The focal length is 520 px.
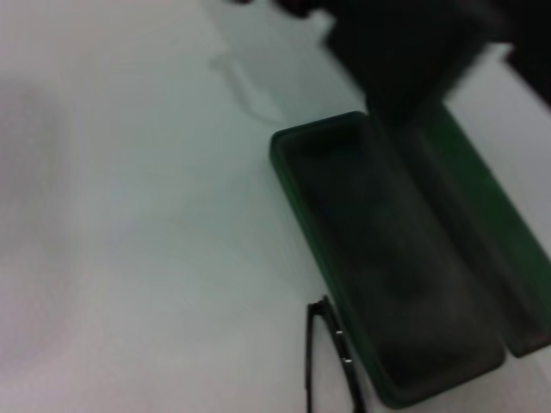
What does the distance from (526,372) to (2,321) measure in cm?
27.2

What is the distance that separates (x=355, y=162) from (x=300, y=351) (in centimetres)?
11.4

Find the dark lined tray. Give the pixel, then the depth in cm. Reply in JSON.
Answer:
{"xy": [387, 274], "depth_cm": 28.0}

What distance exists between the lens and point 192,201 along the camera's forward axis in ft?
0.984

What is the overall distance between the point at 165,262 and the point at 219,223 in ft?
0.122

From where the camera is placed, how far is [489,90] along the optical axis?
1.218 ft

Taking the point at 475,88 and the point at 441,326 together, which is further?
the point at 475,88

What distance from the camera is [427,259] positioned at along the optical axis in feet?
0.939

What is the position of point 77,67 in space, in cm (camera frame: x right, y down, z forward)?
(-12.9, -8.8, 33.1)

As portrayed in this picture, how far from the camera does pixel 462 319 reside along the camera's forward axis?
0.275 m

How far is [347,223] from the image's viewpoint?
29.1 centimetres

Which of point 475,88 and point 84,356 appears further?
point 475,88

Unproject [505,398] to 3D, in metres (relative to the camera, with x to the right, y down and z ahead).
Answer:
(0.117, 0.100, 0.275)

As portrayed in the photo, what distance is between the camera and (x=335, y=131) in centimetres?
31.5

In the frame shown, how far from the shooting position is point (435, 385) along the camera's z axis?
25.9 centimetres

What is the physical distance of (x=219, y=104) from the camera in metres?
0.332
